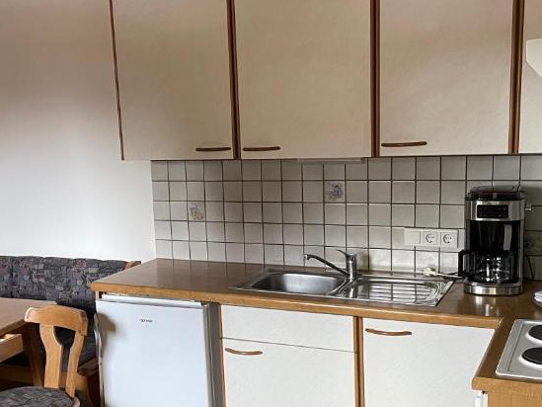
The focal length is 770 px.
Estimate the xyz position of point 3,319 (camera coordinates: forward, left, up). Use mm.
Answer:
(3122, 1116, -482)

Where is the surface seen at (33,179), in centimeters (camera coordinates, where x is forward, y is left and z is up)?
(398, 124, 13)

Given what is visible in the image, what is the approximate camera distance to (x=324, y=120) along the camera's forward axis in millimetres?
2920

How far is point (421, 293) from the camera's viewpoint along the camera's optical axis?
3.07m

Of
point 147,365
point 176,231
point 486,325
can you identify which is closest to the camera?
point 486,325

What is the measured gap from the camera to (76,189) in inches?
153

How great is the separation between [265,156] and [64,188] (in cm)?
135

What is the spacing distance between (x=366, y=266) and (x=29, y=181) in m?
1.85

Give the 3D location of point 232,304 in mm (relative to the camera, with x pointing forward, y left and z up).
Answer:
(2898, 145, -381)

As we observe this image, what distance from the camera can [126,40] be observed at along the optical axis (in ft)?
10.5

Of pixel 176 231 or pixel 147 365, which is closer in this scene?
pixel 147 365

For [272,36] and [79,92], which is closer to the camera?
[272,36]

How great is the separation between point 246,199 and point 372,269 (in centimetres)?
64

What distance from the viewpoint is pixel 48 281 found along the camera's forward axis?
392cm

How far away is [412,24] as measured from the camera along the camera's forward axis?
276 cm

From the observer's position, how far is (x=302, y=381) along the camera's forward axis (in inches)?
112

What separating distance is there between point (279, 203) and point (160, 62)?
2.57ft

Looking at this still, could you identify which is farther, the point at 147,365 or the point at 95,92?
the point at 95,92

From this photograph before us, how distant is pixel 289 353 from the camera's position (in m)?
2.85

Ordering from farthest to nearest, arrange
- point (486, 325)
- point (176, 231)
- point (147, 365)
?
point (176, 231) → point (147, 365) → point (486, 325)

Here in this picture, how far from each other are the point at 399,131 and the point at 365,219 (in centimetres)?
53

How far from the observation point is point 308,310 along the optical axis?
9.12 ft

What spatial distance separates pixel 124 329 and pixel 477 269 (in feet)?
4.50
